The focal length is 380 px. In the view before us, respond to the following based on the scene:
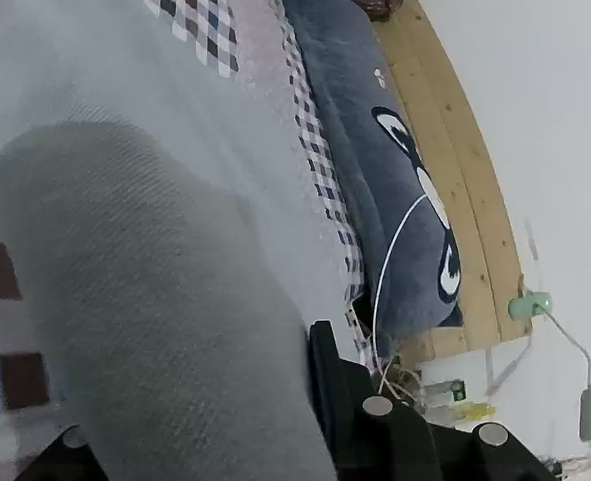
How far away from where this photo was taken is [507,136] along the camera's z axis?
39.92 inches

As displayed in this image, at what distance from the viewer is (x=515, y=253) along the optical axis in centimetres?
96.6

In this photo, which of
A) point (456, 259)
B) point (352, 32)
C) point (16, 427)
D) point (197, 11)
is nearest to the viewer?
point (16, 427)

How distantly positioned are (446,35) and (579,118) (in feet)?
1.74

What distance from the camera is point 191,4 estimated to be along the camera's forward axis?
1.319 ft

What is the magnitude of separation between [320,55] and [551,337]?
3.474 feet

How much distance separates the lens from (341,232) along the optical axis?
2.397 ft

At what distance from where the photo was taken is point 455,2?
1.09m

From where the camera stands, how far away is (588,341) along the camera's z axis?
885mm

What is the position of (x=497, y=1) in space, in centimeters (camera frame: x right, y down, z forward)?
(74.3, -85.3, 102.7)

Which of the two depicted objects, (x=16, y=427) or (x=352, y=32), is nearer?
(x=16, y=427)

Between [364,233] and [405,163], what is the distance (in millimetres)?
186

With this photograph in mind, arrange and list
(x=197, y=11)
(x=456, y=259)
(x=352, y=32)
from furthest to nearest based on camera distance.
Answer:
1. (x=352, y=32)
2. (x=456, y=259)
3. (x=197, y=11)

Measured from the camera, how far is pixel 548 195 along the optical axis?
0.96m

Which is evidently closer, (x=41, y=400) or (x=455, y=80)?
(x=41, y=400)

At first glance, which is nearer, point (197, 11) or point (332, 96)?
point (197, 11)

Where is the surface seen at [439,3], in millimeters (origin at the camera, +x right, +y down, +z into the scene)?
(532, -852, 1110)

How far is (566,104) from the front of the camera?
3.080 feet

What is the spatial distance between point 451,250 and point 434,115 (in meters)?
0.49

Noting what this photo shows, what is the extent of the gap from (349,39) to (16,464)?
3.490 feet

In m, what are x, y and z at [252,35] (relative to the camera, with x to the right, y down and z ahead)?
(-0.072, -0.351, 0.583)

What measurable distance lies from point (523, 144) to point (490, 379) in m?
0.73

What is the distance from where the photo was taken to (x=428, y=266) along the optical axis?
2.417 feet
